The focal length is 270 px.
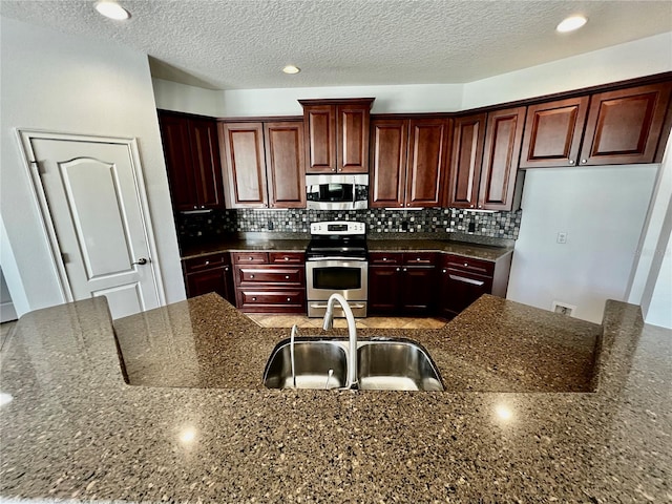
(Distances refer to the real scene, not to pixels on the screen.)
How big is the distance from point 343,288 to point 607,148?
8.62 feet

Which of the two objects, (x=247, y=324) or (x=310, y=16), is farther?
(x=310, y=16)

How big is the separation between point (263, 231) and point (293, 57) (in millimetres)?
2013

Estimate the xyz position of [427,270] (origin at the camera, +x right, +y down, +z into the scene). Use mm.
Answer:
(1059, 212, 3070)

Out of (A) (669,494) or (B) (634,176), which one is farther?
(B) (634,176)

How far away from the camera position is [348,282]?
3094 millimetres

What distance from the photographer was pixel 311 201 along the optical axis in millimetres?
3154

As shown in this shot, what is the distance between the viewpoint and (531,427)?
604 mm

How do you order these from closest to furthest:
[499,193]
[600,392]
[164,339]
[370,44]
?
[600,392] → [164,339] → [370,44] → [499,193]

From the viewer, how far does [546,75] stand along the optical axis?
2.54m

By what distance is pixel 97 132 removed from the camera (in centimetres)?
213

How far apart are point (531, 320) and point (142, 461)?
1529mm

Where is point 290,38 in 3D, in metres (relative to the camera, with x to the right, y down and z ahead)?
(-0.35, -1.65, 2.06)

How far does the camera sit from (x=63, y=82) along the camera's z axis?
196 centimetres

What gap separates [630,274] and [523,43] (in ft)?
6.89

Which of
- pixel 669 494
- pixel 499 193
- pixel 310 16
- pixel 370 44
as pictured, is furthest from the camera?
pixel 499 193

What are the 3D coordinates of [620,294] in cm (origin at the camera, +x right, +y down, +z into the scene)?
(256, 38, 240)

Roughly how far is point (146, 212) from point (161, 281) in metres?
0.68

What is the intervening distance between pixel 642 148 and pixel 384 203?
6.84 feet

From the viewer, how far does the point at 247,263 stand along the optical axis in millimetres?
3211

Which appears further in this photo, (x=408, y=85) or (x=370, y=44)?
(x=408, y=85)

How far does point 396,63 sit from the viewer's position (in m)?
2.52

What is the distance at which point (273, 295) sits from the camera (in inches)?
129
